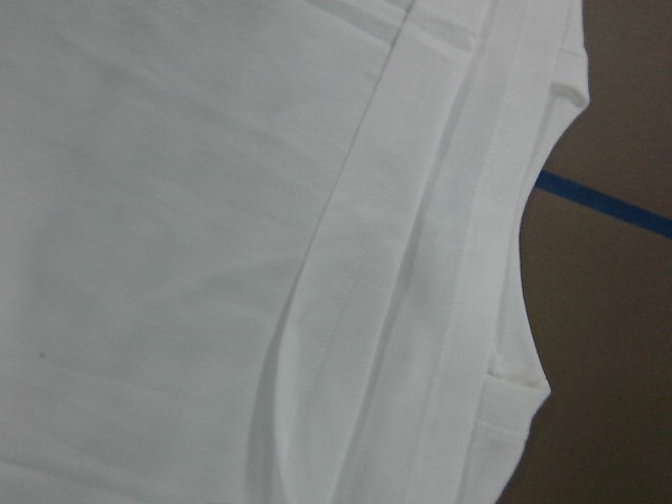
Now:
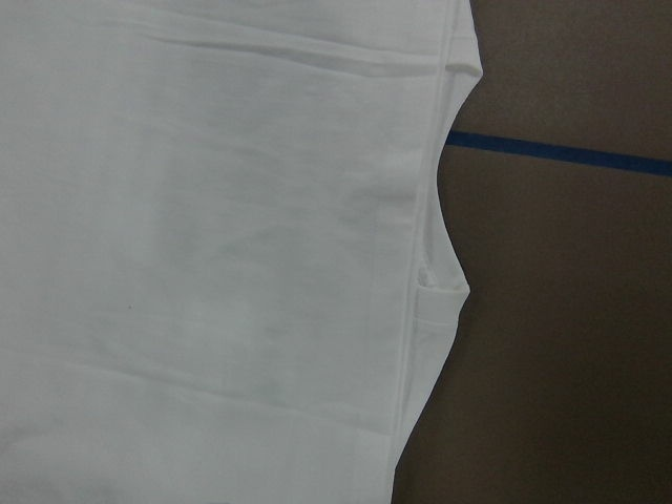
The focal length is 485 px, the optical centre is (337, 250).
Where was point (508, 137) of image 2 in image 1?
[608, 192]
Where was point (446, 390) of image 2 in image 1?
out of view
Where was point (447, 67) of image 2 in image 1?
[551, 87]
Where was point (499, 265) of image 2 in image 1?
[580, 356]
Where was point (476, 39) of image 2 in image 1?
[585, 59]
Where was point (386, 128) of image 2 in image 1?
[467, 149]
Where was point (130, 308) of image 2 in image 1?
[41, 357]
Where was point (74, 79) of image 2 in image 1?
out of view
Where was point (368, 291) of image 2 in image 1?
[417, 373]
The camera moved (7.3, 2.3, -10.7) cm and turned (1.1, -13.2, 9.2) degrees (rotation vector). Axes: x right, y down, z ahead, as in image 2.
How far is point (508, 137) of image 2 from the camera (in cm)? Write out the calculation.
In image 1: (608, 192)
Lens distortion: small
Without the rotation = (608, 192) rotated by (-1.1, 13.2, -9.2) degrees = (762, 132)
Parallax in x = 762 - 508 = 254 px
Pixels from centre = 762 - 337 = 425 px
Depth = (focal length * move right - pixels from centre * move ahead) / parallax = (485 * 7.3 - 425 * (-10.7)) / 254 = (3540.5 - (-4547.5)) / 254 = 8088 / 254 = 31.8 cm
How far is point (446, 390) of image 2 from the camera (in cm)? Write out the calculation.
In image 1: out of view, so can't triangulate
Depth: about 30.1 cm
